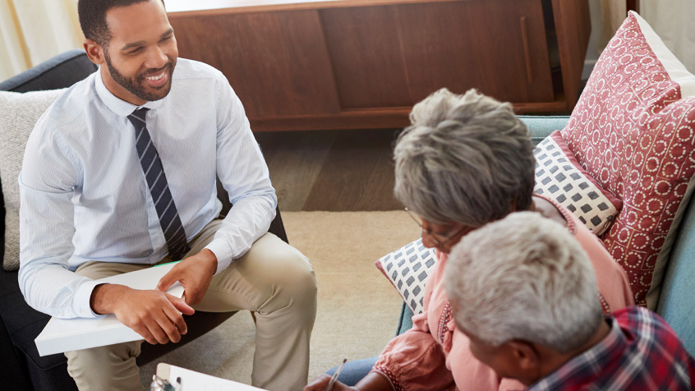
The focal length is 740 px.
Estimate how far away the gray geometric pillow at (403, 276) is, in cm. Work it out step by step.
Opposite edges: (380, 257), (422, 312)
Real span ~ 14.3 cm
Span in the image = sqrt((422 - 380)**2 + (312 - 257)**2) = 69 px
Distance = focal length * real span / span in the image = 740 * 14.3 / 69 = 153.4 cm
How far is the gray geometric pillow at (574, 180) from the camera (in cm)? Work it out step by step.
Opposite edges: (535, 147), (607, 228)
Real span ~ 20.4 cm
Span in the image = sqrt((607 - 535)**2 + (228 - 147)**2) = 108 px
Distance = focal length * real span / span in the image = 740 * 20.4 / 108 = 139.8 cm
